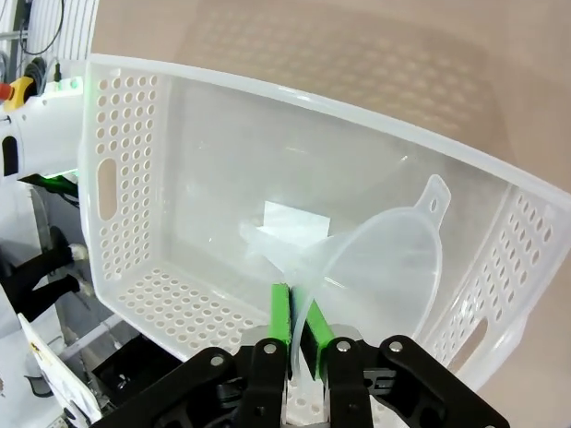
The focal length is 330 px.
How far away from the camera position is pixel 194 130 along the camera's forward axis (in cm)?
25.3

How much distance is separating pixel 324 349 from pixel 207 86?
0.20 m

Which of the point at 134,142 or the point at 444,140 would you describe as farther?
the point at 134,142

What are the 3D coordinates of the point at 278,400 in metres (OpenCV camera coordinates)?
(-0.002, 0.052, 0.083)

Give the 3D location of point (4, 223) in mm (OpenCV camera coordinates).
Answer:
(-2138, 61, 1906)

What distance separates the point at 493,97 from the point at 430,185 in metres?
0.07

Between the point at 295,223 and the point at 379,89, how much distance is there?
11.1 centimetres

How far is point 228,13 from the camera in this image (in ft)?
0.68

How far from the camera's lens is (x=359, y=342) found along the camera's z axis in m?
0.12

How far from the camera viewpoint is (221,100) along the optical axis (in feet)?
0.77

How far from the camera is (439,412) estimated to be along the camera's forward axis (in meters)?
0.08

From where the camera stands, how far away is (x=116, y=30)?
9.97 inches

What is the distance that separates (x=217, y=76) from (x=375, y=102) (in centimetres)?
9.6

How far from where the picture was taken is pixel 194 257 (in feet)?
0.99

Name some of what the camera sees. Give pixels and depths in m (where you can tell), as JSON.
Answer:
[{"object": "white perforated basket", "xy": [117, 140], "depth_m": 0.229}, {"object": "clear plastic funnel", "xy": [384, 261]}]

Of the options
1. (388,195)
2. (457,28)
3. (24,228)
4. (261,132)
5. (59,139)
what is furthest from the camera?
(24,228)

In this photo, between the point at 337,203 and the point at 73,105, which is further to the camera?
the point at 73,105

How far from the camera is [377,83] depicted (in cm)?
18.4
